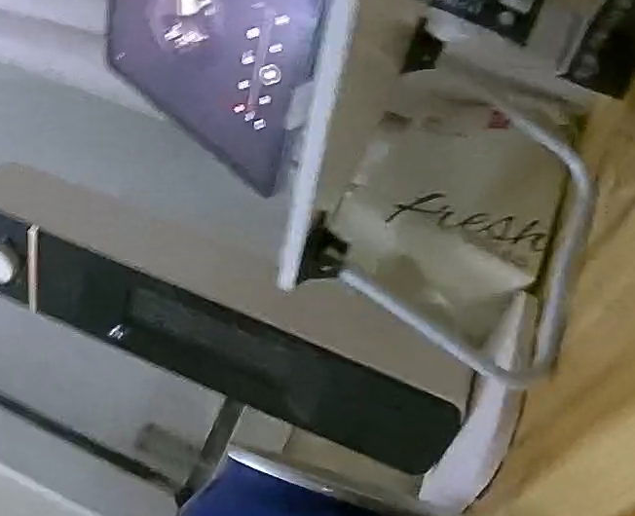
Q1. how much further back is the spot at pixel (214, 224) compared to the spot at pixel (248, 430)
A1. 12.8 cm

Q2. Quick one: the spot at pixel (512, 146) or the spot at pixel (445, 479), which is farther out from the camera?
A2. the spot at pixel (512, 146)

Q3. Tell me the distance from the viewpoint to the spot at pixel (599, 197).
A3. 59.9 cm

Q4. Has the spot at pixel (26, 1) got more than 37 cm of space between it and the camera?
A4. yes

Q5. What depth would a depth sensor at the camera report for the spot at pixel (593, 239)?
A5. 55.9 cm

